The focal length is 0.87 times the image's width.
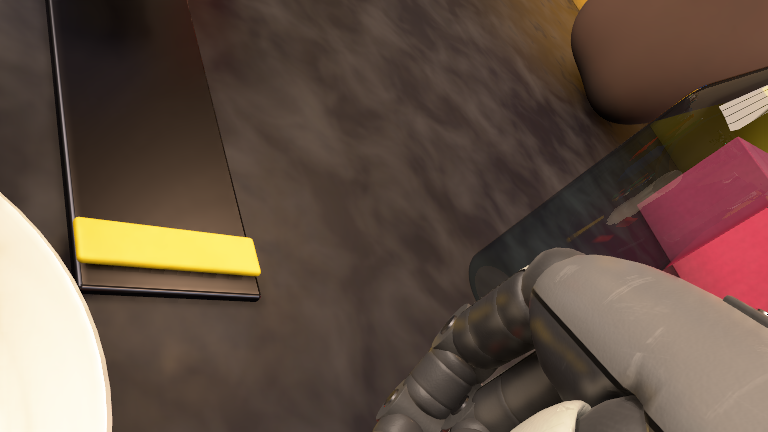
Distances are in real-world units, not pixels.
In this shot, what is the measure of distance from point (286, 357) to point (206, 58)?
0.601ft

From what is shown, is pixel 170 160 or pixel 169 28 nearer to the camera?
pixel 170 160

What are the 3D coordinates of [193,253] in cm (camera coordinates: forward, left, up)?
(28.1, 8.0, -1.6)

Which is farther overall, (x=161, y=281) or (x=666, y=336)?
(x=161, y=281)

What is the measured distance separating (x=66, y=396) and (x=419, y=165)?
0.318 metres

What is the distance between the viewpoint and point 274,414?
27.0 centimetres

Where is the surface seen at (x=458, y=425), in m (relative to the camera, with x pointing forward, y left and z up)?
(0.142, -0.016, -0.045)

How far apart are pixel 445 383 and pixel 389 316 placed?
205mm

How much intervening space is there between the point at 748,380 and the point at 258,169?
1.004ft

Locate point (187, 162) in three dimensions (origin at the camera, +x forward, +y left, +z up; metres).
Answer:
(0.315, 0.093, 0.025)

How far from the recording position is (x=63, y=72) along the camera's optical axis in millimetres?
298

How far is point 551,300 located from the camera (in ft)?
0.330

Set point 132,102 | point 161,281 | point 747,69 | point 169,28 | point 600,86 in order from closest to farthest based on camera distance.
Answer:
1. point 161,281
2. point 132,102
3. point 169,28
4. point 747,69
5. point 600,86

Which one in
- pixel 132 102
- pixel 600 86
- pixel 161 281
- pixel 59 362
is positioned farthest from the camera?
pixel 600 86

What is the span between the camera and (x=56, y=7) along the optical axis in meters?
0.318

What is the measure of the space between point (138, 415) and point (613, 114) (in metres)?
0.672

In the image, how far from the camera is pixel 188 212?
0.976ft

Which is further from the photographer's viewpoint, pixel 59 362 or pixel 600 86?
pixel 600 86

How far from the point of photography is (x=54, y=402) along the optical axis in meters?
0.178

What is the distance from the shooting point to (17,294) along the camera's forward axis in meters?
0.188

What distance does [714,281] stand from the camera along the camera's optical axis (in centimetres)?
64.6

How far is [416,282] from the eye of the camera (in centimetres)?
38.3

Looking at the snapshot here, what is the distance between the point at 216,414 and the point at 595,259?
0.621ft
